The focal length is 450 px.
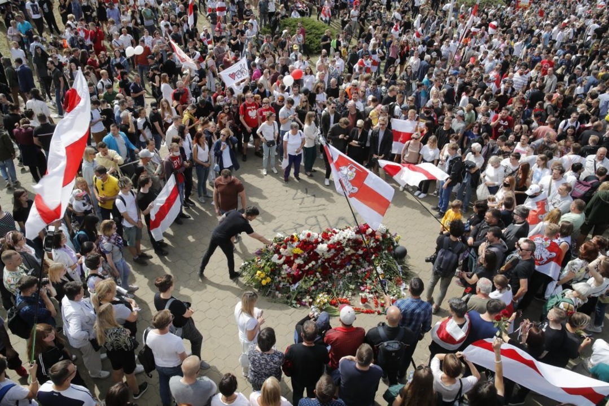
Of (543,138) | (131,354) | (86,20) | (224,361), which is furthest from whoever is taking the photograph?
(86,20)

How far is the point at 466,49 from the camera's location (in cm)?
1973

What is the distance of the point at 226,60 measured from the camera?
15.3 meters

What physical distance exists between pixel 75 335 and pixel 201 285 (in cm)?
276

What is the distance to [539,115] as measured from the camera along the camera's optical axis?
1191cm

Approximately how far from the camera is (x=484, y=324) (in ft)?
18.3

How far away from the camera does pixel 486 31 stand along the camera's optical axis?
23.5 m

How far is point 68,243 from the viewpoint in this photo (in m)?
7.09

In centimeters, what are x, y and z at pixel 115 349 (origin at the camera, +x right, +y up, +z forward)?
(-225, -176, 538)

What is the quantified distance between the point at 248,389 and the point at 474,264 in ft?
13.8

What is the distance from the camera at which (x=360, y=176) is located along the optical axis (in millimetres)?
6754

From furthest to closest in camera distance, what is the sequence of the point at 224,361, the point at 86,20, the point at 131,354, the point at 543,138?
1. the point at 86,20
2. the point at 543,138
3. the point at 224,361
4. the point at 131,354

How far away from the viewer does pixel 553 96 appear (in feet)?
44.0

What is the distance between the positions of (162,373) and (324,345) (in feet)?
6.36

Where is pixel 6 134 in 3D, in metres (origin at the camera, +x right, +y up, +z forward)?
(-6.51, 1.50, 9.84)

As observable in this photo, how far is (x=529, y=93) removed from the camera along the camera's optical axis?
14.2 meters

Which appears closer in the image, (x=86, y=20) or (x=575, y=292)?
(x=575, y=292)

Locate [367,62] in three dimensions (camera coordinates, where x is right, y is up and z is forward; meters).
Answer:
(2.36, 5.29, 16.94)

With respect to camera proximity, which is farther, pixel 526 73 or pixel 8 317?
pixel 526 73

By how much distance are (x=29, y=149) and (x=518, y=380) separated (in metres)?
10.4

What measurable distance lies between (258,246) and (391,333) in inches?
172

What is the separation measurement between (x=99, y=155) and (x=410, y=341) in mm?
6665

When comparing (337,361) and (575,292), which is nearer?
(337,361)
